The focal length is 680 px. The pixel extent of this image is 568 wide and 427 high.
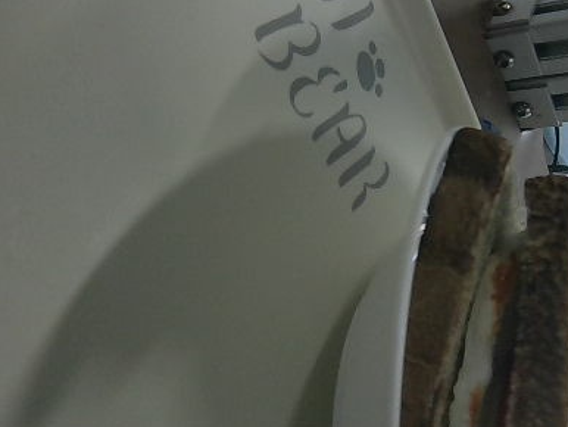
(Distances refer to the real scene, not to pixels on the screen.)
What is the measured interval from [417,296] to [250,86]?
0.08 meters

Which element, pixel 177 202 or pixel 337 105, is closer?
pixel 177 202

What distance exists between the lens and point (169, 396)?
0.584 ft

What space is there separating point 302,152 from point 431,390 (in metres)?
0.09

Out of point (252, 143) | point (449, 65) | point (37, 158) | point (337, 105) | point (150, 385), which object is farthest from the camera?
point (449, 65)

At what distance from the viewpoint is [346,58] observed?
0.24m

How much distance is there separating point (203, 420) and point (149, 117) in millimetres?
80

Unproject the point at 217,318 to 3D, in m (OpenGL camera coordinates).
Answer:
(-0.018, -0.028, -0.191)

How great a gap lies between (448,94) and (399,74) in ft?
0.11

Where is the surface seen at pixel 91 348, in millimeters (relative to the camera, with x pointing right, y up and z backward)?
(-43, -30, -161)

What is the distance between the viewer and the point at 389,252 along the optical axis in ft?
0.85

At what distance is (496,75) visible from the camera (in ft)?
1.11

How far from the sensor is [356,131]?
245 mm

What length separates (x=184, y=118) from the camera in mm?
183

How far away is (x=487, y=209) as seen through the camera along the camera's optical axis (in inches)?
7.50

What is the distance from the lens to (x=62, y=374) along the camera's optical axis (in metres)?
0.16

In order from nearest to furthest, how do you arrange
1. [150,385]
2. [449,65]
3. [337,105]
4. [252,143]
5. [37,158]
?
[37,158] < [150,385] < [252,143] < [337,105] < [449,65]

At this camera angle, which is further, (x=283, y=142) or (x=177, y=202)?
(x=283, y=142)

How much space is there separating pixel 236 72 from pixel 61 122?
59 millimetres

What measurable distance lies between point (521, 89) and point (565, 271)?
0.19 m

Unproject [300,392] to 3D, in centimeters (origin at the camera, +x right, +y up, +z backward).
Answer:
(0.6, -5.5, -21.7)

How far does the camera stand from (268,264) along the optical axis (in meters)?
0.21
